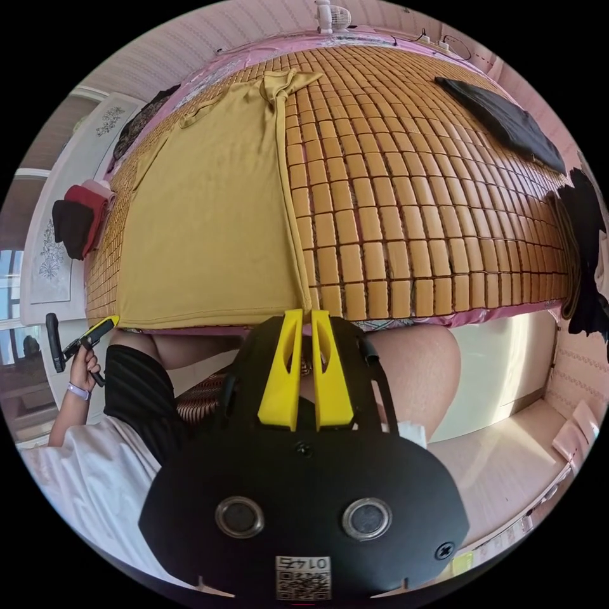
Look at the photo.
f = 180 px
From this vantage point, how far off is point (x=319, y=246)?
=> ~0.161m
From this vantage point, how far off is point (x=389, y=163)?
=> ~0.136m
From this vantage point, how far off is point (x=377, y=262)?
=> ~0.149m
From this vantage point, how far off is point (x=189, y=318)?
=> ~0.210m
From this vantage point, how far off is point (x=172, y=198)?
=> ~0.214m
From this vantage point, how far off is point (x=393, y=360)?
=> ~0.147m
